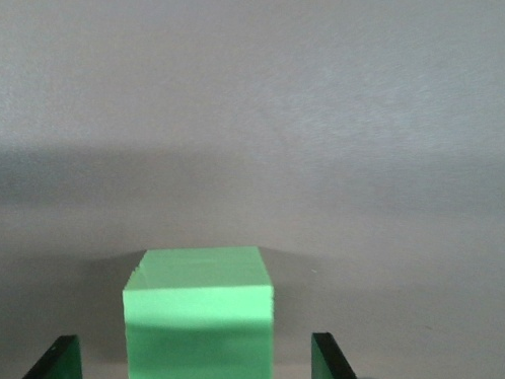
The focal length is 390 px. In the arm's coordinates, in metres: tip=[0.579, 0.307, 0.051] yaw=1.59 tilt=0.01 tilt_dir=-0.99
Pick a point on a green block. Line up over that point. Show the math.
Green block: at (197, 346)
Where the gripper would land: (197, 338)
Error right in the image ≈ 0.000 m
Error up in the image ≈ 0.000 m
Image right, in the arm's axes = (cos(yaw), sin(yaw)) = (cos(1.59), sin(1.59)) = (-0.019, 1.000)
Image up, in the arm's axes = (-sin(yaw), cos(yaw)) = (-1.000, -0.019)
Move = error right × image right + error up × image up = 0.000 × (-0.019, 1.000) + 0.000 × (-1.000, -0.019) = (0.000, 0.000) m
New position = tip + move = (0.579, 0.307) + (0.000, 0.000) = (0.579, 0.307) m
Length of the move = √(0.000² + 0.000²) = 0.000 m
Lined up already (within 0.02 m)? 0.000 < 0.02, so yes
